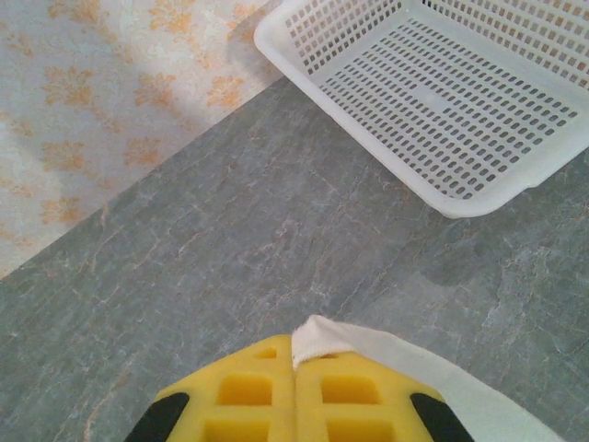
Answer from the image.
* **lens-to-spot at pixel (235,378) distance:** 0.071 meters
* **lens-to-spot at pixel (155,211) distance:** 0.497 meters
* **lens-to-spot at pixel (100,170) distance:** 0.492 meters
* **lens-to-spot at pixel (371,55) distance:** 0.489 meters
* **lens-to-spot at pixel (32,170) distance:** 0.444 meters
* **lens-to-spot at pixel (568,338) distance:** 0.300 meters
